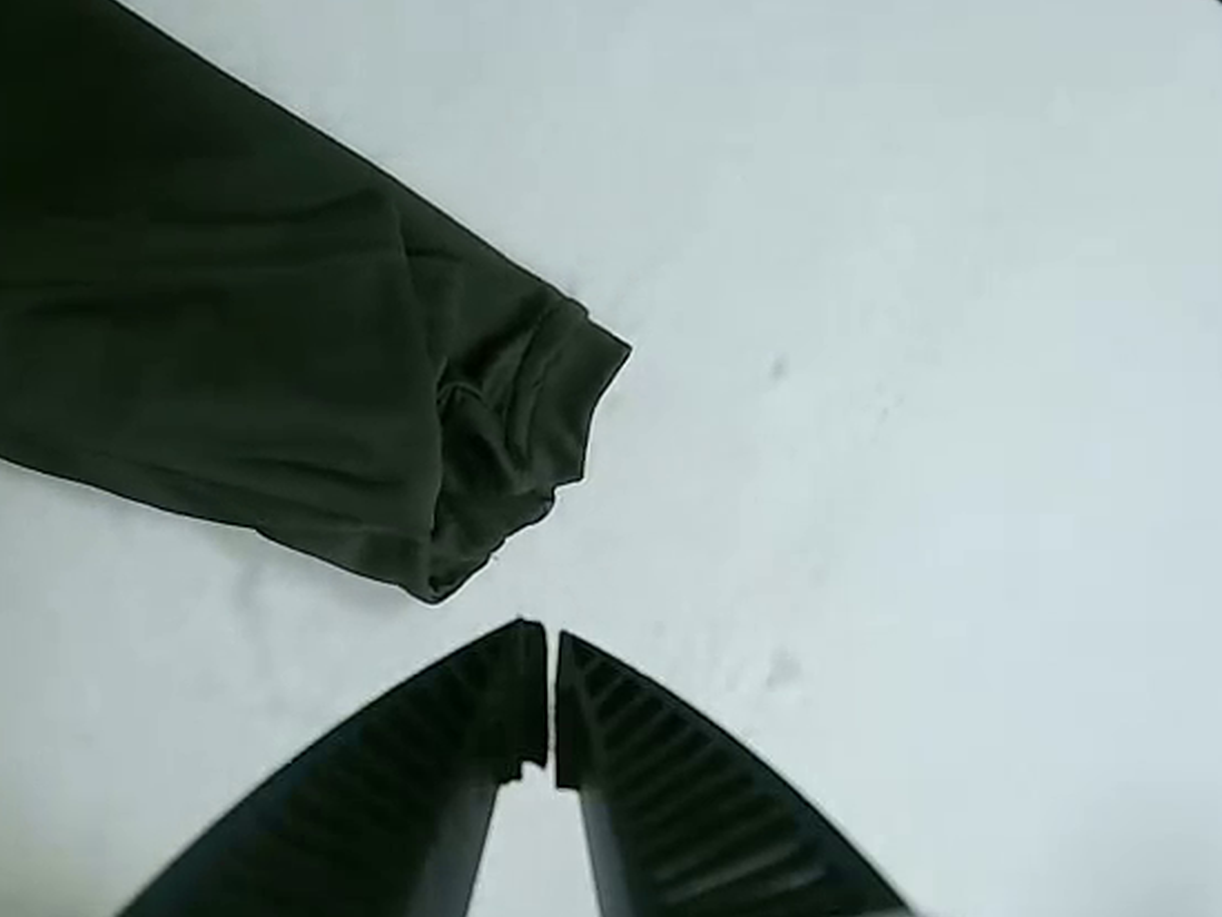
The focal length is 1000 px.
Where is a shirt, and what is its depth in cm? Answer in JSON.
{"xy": [156, 312], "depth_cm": 28.1}
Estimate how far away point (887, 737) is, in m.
0.337
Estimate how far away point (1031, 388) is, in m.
0.357
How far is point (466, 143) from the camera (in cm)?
31.2
